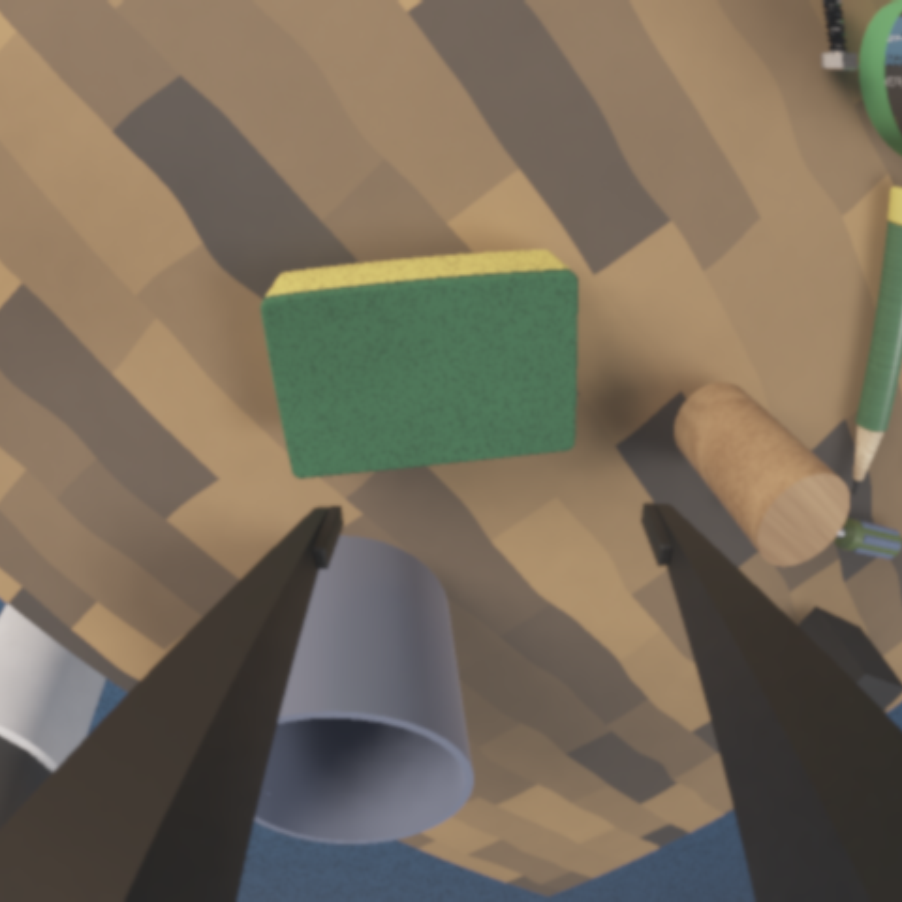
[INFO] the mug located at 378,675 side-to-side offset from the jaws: left by 3.6 centimetres
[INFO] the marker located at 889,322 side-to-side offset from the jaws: right by 16.3 centimetres
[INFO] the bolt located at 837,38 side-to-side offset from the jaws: right by 12.2 centimetres
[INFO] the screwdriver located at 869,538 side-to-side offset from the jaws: right by 18.7 centimetres
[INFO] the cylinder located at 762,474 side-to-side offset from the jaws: right by 8.6 centimetres
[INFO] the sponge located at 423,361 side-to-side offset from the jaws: left by 2.0 centimetres
